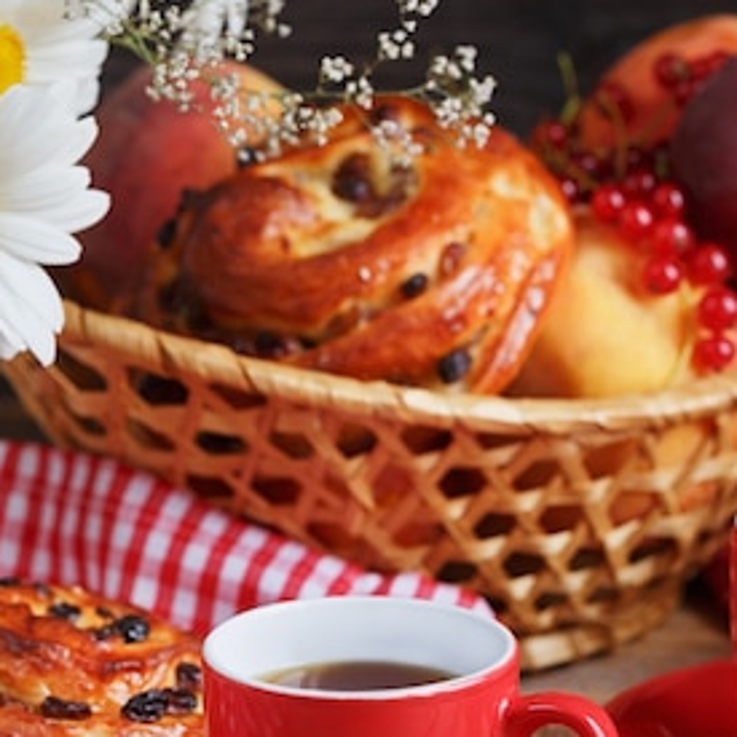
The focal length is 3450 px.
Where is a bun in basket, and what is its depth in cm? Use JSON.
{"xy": [371, 253], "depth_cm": 93.3}
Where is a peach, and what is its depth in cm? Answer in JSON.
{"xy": [159, 164], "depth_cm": 102.7}
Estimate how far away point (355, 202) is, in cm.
95.8
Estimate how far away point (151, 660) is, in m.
0.86
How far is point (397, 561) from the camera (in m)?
0.96
